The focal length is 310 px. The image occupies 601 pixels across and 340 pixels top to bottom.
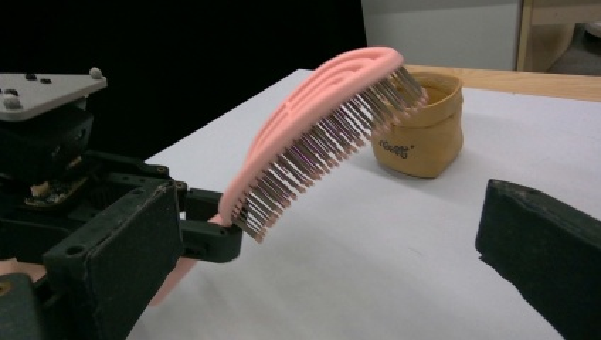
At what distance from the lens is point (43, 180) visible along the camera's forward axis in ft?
0.532

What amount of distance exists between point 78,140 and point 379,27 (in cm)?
160.6

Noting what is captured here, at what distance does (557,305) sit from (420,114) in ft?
0.637

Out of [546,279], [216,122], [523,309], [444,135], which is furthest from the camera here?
[216,122]

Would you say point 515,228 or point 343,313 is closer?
point 515,228

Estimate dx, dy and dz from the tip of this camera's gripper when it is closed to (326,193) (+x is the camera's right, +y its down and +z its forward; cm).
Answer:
(1.9, 1.8, 20.3)

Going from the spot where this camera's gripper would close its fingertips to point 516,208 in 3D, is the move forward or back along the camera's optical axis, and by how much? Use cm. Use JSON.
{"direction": "back", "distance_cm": 3.4}

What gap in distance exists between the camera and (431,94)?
0.293 meters

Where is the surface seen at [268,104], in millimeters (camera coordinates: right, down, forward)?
(-55, -116, 545)

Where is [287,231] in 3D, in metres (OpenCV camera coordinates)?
(-0.012, 0.058, 0.289)

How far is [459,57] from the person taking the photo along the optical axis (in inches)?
53.57

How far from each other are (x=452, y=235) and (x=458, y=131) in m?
0.098

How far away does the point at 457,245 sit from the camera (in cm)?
22.5

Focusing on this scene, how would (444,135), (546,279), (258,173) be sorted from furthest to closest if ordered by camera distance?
1. (444,135)
2. (258,173)
3. (546,279)

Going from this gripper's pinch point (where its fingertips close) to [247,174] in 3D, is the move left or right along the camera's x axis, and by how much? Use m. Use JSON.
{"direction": "left", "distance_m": 0.032}

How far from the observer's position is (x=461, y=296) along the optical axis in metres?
0.197

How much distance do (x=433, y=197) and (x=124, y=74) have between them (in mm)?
1029

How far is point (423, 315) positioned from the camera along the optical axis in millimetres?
195

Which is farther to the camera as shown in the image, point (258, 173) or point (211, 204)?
point (211, 204)

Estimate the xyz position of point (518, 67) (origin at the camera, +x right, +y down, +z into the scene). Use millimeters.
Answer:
(890, -418, 1247)

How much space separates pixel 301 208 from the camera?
30.8cm

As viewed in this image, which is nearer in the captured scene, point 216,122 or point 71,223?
point 71,223

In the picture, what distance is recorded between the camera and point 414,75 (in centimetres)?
29.5

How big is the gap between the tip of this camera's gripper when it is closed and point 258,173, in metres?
0.037

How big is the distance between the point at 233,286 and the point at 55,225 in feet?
0.471

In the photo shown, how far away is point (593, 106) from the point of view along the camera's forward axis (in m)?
0.297

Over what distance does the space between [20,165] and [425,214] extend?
267mm
